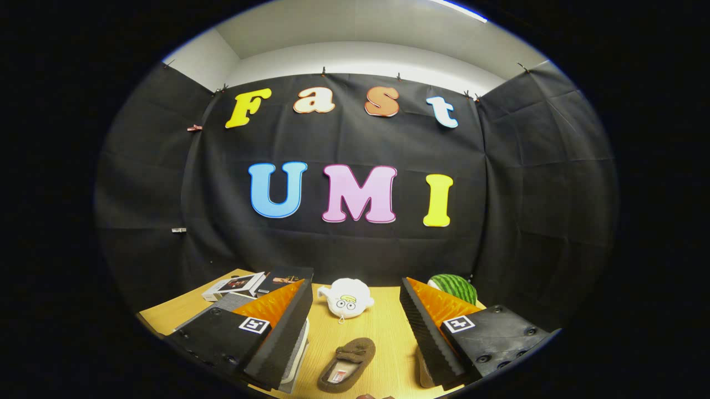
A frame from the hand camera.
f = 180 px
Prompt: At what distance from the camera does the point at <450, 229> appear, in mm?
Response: 950 millimetres

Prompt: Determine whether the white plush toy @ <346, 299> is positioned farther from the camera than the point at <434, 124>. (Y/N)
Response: N

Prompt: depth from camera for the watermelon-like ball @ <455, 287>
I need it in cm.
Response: 48.3 centimetres

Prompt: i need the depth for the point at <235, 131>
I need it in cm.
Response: 83.0 centimetres

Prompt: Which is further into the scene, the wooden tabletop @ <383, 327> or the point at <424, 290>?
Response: the wooden tabletop @ <383, 327>

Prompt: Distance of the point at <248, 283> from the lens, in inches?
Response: 19.4 inches

